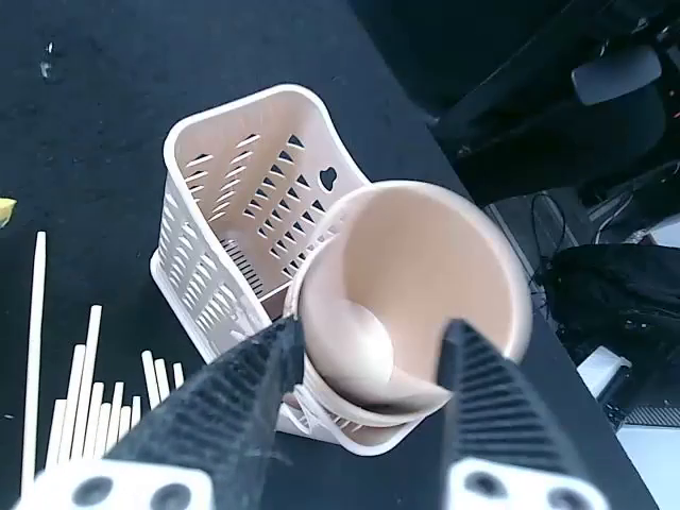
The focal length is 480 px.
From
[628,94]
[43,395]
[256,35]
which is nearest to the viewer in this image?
[43,395]

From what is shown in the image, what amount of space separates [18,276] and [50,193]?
5.4 cm

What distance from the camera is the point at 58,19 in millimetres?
329

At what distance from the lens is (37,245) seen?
0.948ft

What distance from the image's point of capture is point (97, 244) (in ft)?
0.991

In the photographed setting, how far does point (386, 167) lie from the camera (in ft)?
1.310

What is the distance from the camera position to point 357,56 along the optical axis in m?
0.417

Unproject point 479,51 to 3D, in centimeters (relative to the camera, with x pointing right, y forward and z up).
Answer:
(17.2, 57.0, 23.3)

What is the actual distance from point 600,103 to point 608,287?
34.5cm

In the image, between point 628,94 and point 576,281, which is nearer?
point 628,94

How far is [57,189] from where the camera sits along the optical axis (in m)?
0.302

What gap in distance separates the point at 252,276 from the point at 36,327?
0.128 meters

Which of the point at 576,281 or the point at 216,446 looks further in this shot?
the point at 576,281

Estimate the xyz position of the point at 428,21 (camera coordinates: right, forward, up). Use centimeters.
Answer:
(11.4, 58.5, 27.5)

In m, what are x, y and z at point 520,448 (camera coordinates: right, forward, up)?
(0.032, 0.085, -0.035)

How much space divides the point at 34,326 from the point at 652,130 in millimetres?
677

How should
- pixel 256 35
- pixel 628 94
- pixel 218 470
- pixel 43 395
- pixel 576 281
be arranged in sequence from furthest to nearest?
pixel 576 281 > pixel 628 94 > pixel 256 35 > pixel 43 395 > pixel 218 470

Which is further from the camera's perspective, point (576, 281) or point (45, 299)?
point (576, 281)

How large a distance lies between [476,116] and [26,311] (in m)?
0.542

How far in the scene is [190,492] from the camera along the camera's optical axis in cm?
7.5

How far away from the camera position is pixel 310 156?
243mm

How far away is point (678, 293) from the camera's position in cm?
74.6

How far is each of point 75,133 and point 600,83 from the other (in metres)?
0.532
